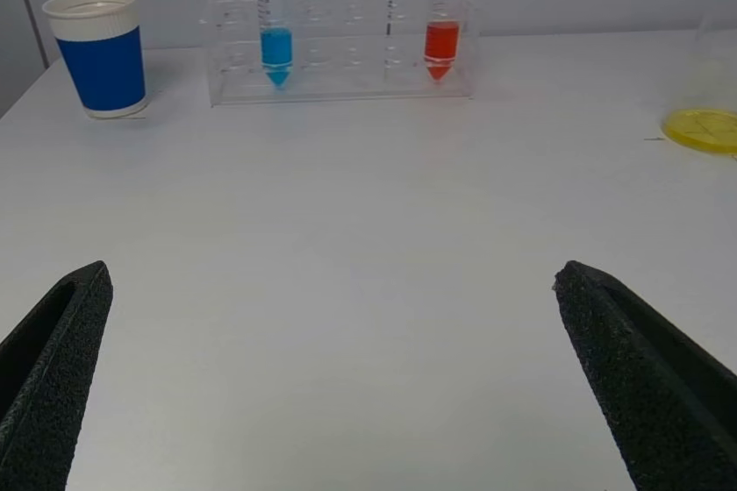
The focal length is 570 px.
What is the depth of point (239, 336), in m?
0.30
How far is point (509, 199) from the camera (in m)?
0.39
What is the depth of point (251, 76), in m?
0.54
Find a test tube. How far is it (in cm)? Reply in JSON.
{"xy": [276, 45], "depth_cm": 50.7}
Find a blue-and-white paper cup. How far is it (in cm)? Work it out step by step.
Position in the image: (93, 16)
Edge pixels: (64, 57), (140, 50)
Apparent span = √((140 - 64)² + (57 - 50)²) = 76 px
True span ≈ 6.5 cm
Distance = focal length · true span / apparent span = 570 · 6.5 / 76 = 48.8 cm
